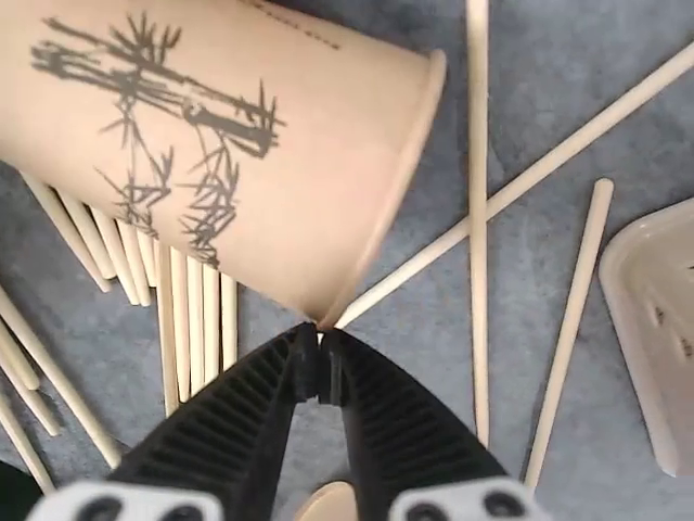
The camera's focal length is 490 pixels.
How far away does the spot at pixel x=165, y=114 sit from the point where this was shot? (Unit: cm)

It's about 9.7 cm away.

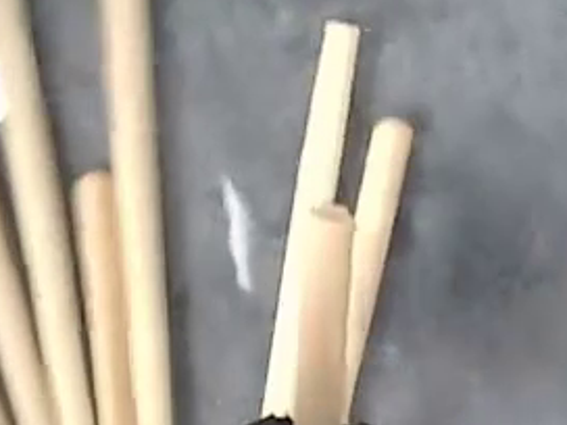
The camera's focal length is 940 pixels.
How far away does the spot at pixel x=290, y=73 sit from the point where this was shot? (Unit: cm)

It's about 13.4 cm away.

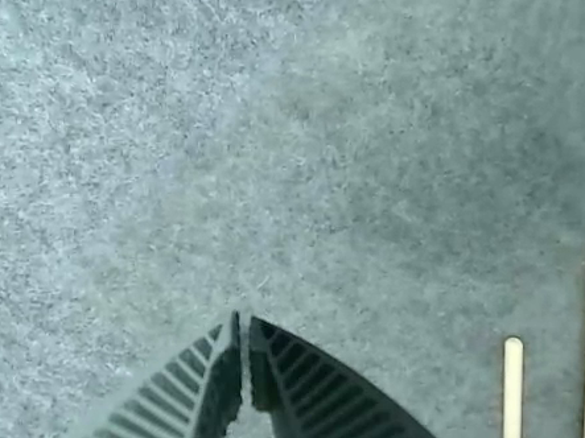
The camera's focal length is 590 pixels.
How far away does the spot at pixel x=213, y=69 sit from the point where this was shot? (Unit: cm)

It's about 17.0 cm away.

